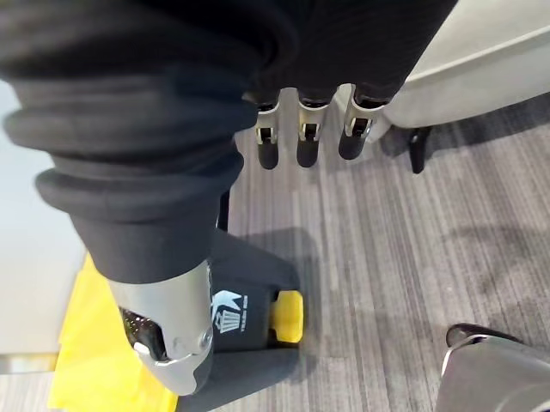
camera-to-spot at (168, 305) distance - 7.5 centimeters
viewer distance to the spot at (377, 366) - 54.2 centimeters
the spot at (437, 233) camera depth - 56.8 centimeters
